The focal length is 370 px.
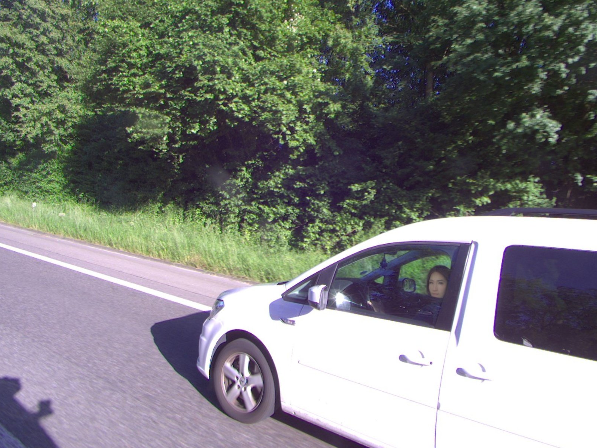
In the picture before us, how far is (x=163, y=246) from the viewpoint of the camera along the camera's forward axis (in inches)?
476

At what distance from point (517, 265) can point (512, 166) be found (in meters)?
9.13

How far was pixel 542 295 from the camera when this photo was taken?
2.20m

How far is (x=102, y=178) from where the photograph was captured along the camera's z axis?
21389mm

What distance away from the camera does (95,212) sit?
64.6 ft

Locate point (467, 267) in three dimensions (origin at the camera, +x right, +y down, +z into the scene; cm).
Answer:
(103, 25, 220)

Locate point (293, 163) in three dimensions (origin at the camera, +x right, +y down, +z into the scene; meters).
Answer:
(-0.17, -2.16, 13.73)

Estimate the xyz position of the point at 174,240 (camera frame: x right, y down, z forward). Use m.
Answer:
(-4.06, 0.54, 12.23)

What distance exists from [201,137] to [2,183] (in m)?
19.2

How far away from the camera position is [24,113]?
2111cm

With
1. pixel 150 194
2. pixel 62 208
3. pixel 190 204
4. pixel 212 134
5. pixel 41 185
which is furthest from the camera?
pixel 41 185

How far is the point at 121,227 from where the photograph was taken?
50.1ft

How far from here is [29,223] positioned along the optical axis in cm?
1731

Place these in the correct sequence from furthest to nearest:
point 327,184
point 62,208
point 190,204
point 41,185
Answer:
point 41,185 > point 62,208 > point 190,204 > point 327,184

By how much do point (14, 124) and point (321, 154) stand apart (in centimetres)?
2385

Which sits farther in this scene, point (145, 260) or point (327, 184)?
point (327, 184)

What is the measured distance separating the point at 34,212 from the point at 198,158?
30.2 ft

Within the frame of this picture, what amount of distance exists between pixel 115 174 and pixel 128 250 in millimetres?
9762

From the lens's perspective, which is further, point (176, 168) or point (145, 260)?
point (176, 168)

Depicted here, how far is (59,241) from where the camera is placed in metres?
14.5

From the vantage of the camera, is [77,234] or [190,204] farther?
[190,204]

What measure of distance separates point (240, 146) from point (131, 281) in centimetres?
959

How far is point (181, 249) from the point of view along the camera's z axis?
38.8 ft
